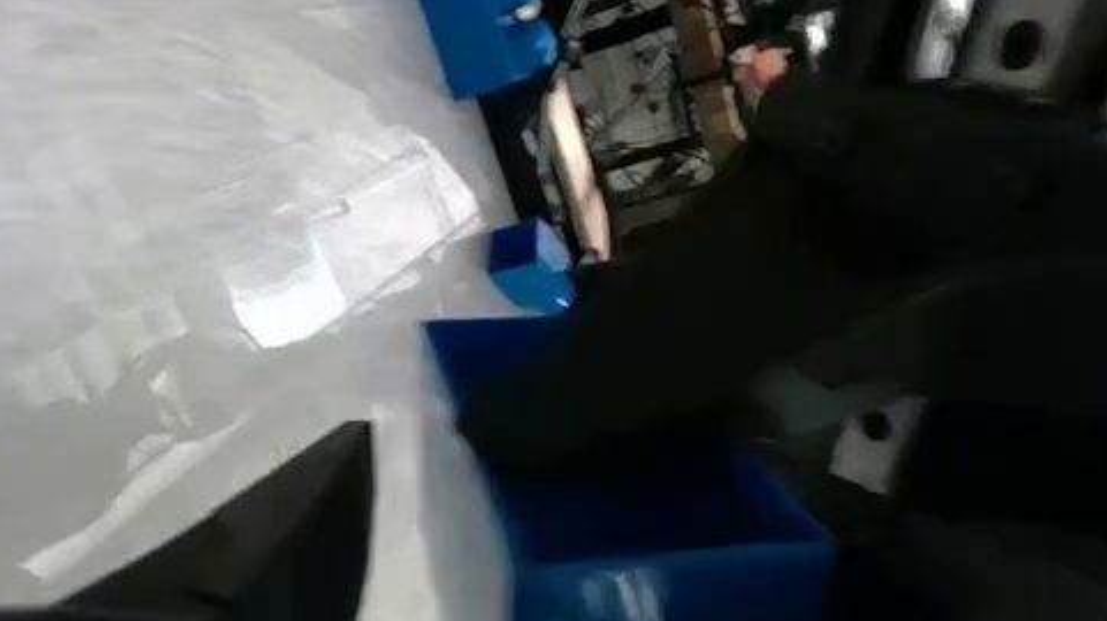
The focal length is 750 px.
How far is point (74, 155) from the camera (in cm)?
20.9
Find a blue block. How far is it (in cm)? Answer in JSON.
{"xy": [528, 251], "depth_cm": 41.0}
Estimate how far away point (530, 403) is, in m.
0.09
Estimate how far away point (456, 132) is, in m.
0.43
